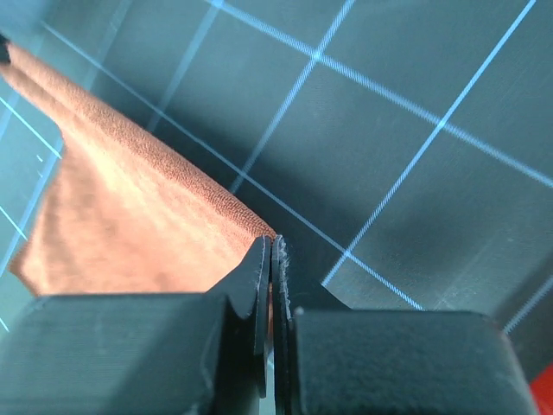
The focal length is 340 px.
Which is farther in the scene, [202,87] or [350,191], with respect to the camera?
[202,87]

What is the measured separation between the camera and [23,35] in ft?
1.30

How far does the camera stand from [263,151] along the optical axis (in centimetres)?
27.0

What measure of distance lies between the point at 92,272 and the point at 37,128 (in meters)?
0.19

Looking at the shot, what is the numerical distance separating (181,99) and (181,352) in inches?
11.74

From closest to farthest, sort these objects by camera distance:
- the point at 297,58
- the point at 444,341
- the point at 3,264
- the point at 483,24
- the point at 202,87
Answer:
the point at 444,341 → the point at 483,24 → the point at 297,58 → the point at 202,87 → the point at 3,264

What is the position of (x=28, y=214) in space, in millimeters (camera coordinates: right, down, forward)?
(-288, 9, 388)

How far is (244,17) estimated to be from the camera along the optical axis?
28.0cm

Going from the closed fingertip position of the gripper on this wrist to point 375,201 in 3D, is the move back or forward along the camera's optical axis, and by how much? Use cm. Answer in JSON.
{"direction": "forward", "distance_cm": 8.6}

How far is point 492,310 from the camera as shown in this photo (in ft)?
0.68

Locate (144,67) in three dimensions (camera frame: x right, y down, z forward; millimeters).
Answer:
(-127, -133, 321)

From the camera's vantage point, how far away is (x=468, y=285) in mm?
212

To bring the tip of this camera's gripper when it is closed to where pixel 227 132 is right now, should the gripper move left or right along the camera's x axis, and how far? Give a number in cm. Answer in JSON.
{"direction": "left", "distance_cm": 3.9}

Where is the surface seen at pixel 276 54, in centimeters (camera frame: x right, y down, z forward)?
(-0.1, -12.1, 26.7)

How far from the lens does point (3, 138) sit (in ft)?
1.34

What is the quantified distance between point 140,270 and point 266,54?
8.58 inches

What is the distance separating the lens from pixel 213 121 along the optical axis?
289 mm

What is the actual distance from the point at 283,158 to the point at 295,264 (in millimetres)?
161

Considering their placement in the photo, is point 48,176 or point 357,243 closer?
point 357,243

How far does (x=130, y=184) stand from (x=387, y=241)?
222mm

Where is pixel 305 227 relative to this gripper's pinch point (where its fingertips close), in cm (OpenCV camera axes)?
(2.4, -0.2, 10.6)

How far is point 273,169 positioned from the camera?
10.49 inches

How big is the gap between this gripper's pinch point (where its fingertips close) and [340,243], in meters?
0.11

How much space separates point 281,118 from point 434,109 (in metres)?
0.11

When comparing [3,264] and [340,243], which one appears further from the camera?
[3,264]

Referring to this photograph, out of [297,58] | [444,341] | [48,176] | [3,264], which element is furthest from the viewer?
[3,264]

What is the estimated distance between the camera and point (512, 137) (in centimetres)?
20.4
